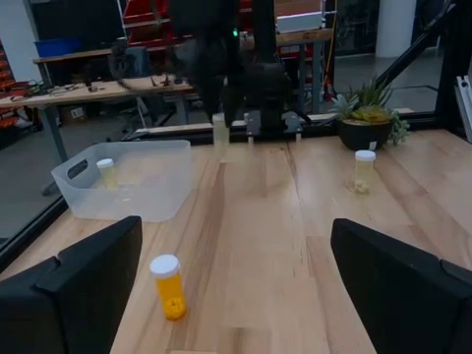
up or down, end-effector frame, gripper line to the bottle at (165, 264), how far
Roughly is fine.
0.11 m down

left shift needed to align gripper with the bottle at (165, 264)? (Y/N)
Y

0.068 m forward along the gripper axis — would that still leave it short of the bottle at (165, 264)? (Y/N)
Y

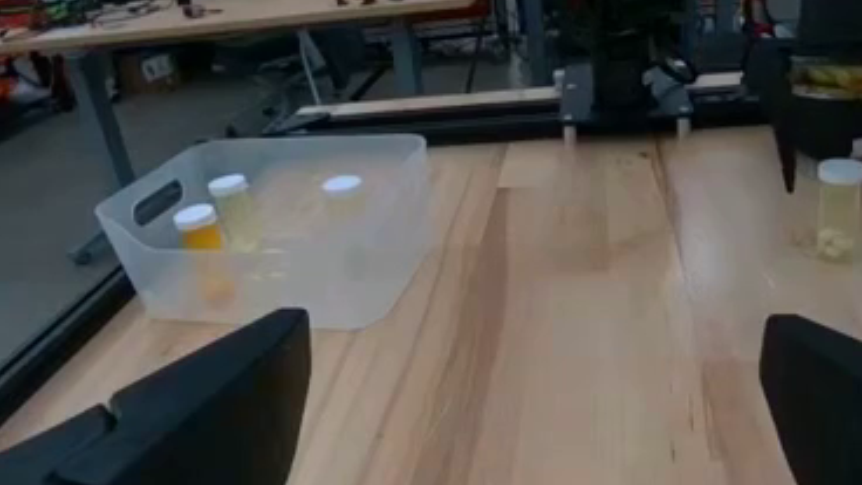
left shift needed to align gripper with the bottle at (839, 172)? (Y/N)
N

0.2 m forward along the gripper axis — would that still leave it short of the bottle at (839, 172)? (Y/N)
Y

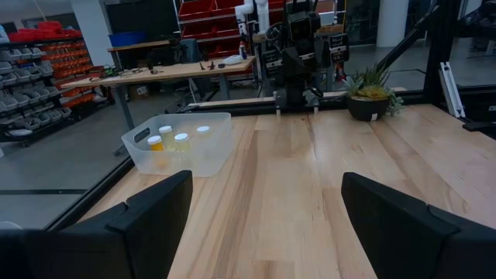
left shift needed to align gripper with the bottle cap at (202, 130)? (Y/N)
Y

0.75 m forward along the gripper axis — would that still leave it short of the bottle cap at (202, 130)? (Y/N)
N

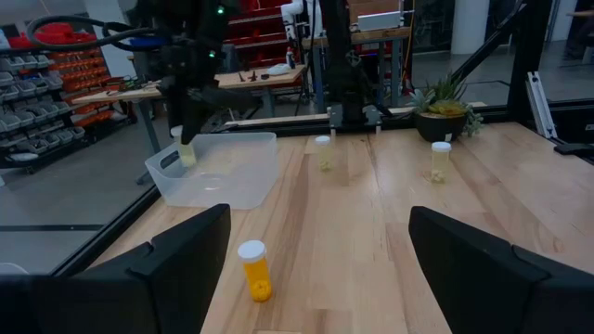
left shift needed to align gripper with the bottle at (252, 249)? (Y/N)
Y

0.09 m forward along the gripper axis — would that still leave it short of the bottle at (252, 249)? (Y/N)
Y

